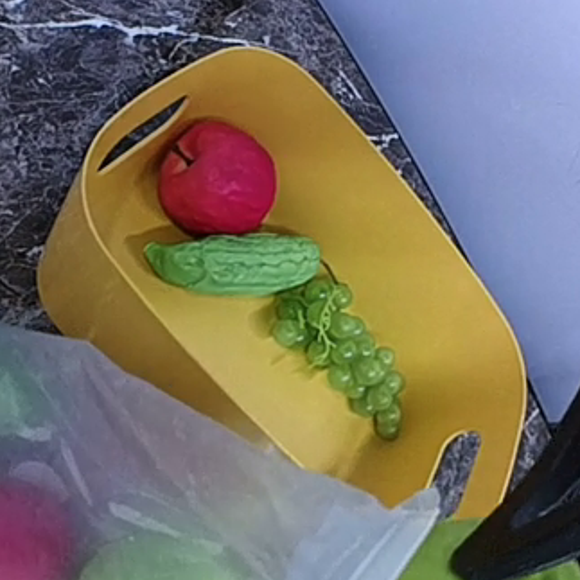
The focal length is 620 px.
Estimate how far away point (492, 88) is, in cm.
63.5
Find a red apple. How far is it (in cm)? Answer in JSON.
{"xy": [218, 176], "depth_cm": 37.3}
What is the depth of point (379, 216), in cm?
42.6
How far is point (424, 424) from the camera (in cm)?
45.7
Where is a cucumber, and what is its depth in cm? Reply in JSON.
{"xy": [232, 263], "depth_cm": 38.9}
